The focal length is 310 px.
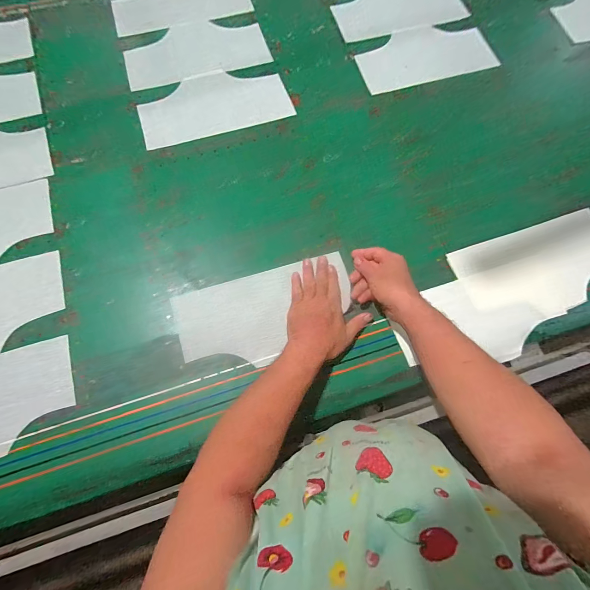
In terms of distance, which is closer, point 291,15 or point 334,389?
point 334,389

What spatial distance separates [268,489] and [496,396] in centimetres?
28.7

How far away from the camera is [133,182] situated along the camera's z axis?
647 mm

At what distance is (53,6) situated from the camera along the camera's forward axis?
30.96 inches

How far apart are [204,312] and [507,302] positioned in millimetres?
561

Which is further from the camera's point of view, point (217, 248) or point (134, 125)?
point (134, 125)

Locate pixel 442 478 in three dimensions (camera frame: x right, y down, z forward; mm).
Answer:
(148, 187, 324)

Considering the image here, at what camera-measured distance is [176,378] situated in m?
0.530

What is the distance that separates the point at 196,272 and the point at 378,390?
15.80 inches

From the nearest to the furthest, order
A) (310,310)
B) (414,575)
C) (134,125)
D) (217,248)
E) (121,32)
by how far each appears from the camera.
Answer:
(414,575), (310,310), (217,248), (134,125), (121,32)

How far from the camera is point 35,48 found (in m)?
0.731

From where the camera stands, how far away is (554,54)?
858 millimetres

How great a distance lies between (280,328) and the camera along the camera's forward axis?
0.574m

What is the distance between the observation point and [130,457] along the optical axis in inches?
26.54

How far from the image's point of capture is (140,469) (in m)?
0.693

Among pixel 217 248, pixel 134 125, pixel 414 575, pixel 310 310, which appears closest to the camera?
pixel 414 575

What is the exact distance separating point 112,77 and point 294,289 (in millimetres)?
676

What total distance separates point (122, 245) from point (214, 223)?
0.188 m

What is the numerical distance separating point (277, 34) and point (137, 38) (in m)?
0.337

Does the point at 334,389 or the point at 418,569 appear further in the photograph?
the point at 334,389

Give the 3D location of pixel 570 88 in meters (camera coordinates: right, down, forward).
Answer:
(0.713, -0.534, 0.884)

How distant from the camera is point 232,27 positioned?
0.784 meters

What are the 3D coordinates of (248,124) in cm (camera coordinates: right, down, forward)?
(-10.6, -37.7, 70.2)
